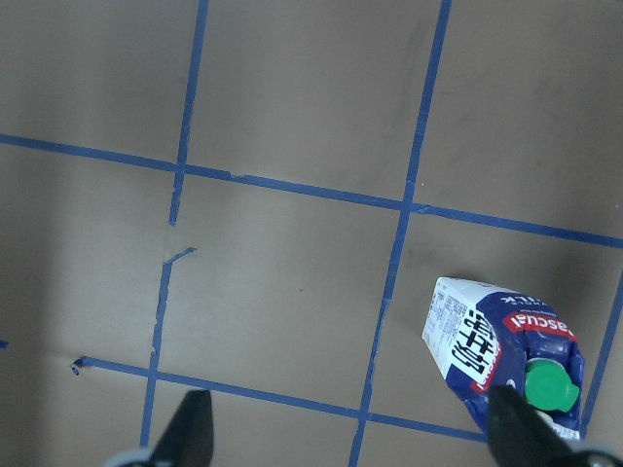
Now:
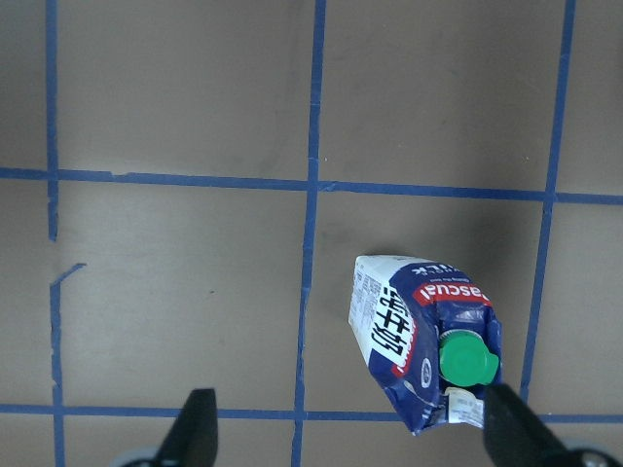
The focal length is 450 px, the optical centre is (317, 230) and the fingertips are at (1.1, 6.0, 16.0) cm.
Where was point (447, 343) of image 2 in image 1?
[533, 369]
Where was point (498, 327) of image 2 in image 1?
[582, 362]
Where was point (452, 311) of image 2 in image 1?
[539, 341]
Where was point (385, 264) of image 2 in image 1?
[471, 288]
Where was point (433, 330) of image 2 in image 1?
[522, 355]
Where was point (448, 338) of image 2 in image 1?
[533, 364]
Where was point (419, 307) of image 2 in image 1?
[509, 333]
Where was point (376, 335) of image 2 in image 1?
[457, 352]
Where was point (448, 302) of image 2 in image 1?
[536, 332]
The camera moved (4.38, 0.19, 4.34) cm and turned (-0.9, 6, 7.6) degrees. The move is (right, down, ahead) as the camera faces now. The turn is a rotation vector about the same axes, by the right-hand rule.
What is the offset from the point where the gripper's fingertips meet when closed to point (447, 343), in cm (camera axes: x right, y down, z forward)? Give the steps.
Same point in image 1: (533, 369)
Lens distortion: small
Without the rotation = (533, 369) rotated by (0.9, -6, -7.6) degrees = (492, 330)
Disparity in x = 492 - 447 = 45 px
Pixels from centre = 492 - 317 = 175 px
Depth = (focal length * move right - pixels from centre * move ahead) / disparity = (450 * 4.38 - 175 * 4.34) / 45 = (1971 - 759.5) / 45 = 1211.5 / 45 = 26.9 cm
Right of the camera = (x - centre x) * depth / focal length = (447 - 317) * 26.9 / 450 = 7.8 cm
Down from the camera = (y - centre y) * depth / focal length = (343 - 230) * 26.9 / 450 = 6.8 cm
From the fingertips = (right, down, depth) - fingertips = (7.8, 6.8, 26.9) - (1.1, 6.0, 16.0) = (6.7, 0.8, 10.9) cm
Between the fingers? no
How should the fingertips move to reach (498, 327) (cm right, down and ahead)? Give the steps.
Same point in image 1: (582, 362)
Lens distortion: small
Without the rotation = (582, 362) rotated by (0.9, -6, -7.6) degrees = (535, 316)
Disparity in x = 535 - 498 = 37 px
Pixels from centre = 535 - 317 = 218 px
Depth = (focal length * move right - pixels from centre * move ahead) / disparity = (450 * 4.38 - 218 * 4.34) / 37 = (1971 - 946.12) / 37 = 1024.88 / 37 = 27.7 cm
Right of the camera = (x - centre x) * depth / focal length = (498 - 317) * 27.7 / 450 = 11.1 cm
Down from the camera = (y - centre y) * depth / focal length = (327 - 230) * 27.7 / 450 = 6.0 cm
From the fingertips = (right, down, depth) - fingertips = (11.1, 6.0, 27.7) - (1.1, 6.0, 16.0) = (10.0, 0.0, 11.7) cm
Between the fingers? no
